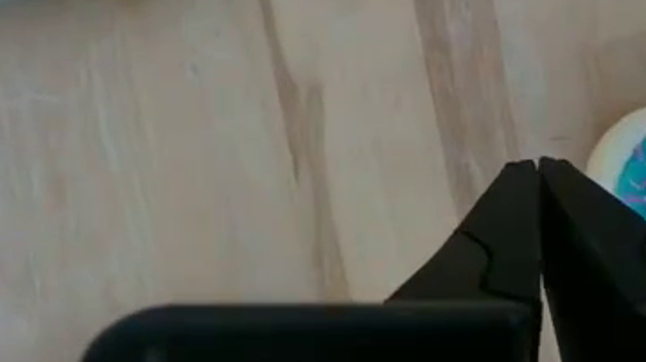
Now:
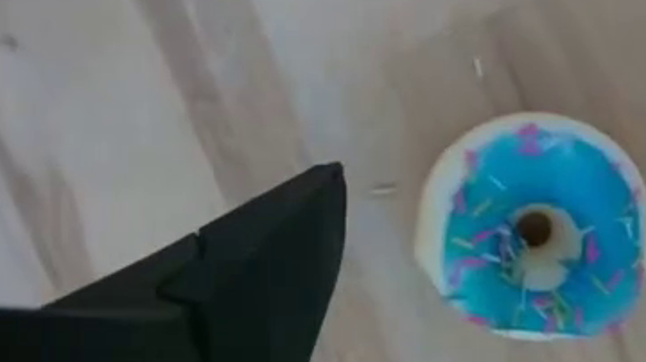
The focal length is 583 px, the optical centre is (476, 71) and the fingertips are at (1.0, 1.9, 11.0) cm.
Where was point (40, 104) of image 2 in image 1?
[315, 28]
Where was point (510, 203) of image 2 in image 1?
out of view
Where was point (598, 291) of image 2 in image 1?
out of view
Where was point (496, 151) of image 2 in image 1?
out of view
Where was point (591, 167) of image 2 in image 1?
out of view
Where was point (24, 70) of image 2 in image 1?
[310, 2]
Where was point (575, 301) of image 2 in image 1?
out of view
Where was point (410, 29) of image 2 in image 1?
[603, 30]
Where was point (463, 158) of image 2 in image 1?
out of view
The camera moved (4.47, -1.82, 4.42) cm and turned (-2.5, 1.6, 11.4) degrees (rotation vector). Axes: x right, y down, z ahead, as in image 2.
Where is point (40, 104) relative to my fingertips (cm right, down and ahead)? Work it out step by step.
Match in image 1: (315, 28)
Lens distortion: small
Corrected for the turn = (315, 28) rotated by (2.5, -1.6, -11.4) degrees = (289, 37)
Disparity in x = 289 - 40 = 249 px
Pixels from centre = 289 - 476 = -187 px
Depth = (focal length * move right - pixels from centre * move ahead) / disparity = (583 * 4.47 - (-187) * 4.42) / 249 = (2606.01 - (-826.54)) / 249 = 3432.55 / 249 = 13.8 cm
Right of the camera ≈ -10.5 cm
Down from the camera ≈ 0.8 cm
Offset = (right, down, depth) - fingertips = (-10.5, 0.8, 13.8) - (1.0, 1.9, 11.0) = (-11.5, -1.1, 2.8) cm
Would the fingertips close on that exact spot? no
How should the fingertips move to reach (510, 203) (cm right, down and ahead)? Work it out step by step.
Match in image 1: out of view, so can't triangulate
Depth ≈ 11.4 cm
Right of the camera = (x - centre x) * depth / focal length = (510 - 476) * 11.4 / 583 = 0.7 cm
Down from the camera = (y - centre y) * depth / focal length = (203 - 71) * 11.4 / 583 = 2.6 cm
Offset = (right, down, depth) - fingertips = (0.7, 2.6, 11.4) - (1.0, 1.9, 11.0) = (-0.3, 0.7, 0.4) cm
Would the fingertips close on that exact spot? yes
